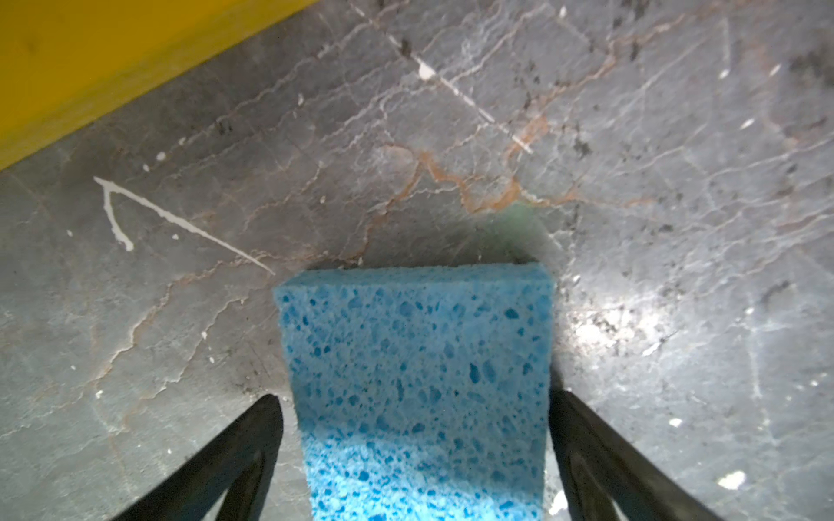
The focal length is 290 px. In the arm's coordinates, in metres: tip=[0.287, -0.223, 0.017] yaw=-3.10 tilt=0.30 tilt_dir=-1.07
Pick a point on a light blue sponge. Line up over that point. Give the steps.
Light blue sponge: at (415, 361)
Where the gripper would land: (413, 416)
Gap right in the picture: about 0.002 m
Gap up in the picture: about 0.024 m
Picture right, in the arm's axes = (cos(yaw), sin(yaw)) = (cos(-3.10), sin(-3.10)) = (-0.999, -0.042)
Picture up, in the arm's axes = (-sin(yaw), cos(yaw)) = (0.042, -0.999)
Move = gap right * picture right + gap up * picture up = 0.002 * (-0.999, -0.042) + 0.024 * (0.042, -0.999) = (-0.001, -0.024) m
Target = tip + move = (0.287, -0.223) + (-0.001, -0.024) = (0.286, -0.247) m
Distance to move = sqrt((-0.001)^2 + (-0.024)^2) = 0.024 m
Lined up to begin with (within 0.02 m)? 0.024 >= 0.02, so no
